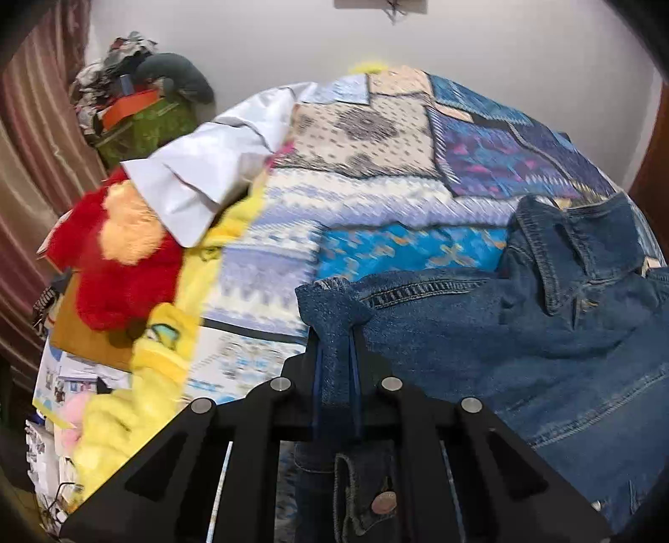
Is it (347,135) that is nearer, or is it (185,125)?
(347,135)

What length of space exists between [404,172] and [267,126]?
0.901 feet

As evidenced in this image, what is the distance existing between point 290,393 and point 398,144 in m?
0.383

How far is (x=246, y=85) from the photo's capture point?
1.033 metres

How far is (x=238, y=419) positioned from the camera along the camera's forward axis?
65 mm

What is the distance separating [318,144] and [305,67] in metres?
1.019

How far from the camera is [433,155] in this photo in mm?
347

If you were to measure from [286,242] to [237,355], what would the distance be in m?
0.107

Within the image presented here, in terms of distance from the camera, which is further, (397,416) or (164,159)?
(164,159)

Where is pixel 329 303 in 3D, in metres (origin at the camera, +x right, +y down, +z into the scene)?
(-0.003, 0.015, 0.122)

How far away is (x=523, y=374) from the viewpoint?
0.402ft

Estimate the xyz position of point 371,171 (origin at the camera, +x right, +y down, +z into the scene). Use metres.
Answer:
(0.049, -0.132, 0.323)

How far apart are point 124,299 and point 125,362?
0.329 ft

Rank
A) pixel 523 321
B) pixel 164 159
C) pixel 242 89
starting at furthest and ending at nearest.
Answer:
pixel 242 89 > pixel 164 159 > pixel 523 321

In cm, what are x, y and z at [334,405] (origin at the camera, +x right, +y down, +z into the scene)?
(0.0, 5.5, 9.6)

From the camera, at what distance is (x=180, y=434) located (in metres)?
0.051

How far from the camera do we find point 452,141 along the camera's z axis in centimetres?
36.5

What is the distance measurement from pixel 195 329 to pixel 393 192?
25.0cm

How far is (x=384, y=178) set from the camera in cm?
31.1

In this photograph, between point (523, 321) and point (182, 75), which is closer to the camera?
point (523, 321)

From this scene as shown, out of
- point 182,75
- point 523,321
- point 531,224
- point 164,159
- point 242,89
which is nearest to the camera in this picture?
point 523,321

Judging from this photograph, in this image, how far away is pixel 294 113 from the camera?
0.413 meters

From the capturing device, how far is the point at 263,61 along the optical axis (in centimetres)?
93.0
